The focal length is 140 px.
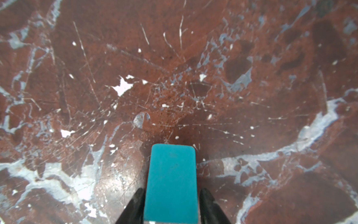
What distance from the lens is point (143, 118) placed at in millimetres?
92

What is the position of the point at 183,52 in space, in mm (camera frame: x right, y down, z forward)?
(2, -35, 88)

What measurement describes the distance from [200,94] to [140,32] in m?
0.05

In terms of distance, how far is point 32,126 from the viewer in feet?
0.29

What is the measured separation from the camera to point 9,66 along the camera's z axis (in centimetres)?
8.2

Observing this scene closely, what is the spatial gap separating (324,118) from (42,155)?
0.20m

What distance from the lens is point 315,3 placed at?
8.9 cm

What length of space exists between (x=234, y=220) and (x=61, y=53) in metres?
0.16

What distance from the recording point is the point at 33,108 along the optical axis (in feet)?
0.28

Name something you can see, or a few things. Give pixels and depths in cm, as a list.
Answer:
- teal wooden block (172, 184): 8.0 cm

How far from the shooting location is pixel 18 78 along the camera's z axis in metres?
0.08

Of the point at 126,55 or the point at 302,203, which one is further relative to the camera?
the point at 302,203

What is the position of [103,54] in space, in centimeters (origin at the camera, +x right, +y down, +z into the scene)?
(-4.8, -3.4, 8.5)

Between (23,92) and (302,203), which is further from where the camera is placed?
(302,203)

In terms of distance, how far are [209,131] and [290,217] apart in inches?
3.62

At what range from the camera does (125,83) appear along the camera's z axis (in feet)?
0.29

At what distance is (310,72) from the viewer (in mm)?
95
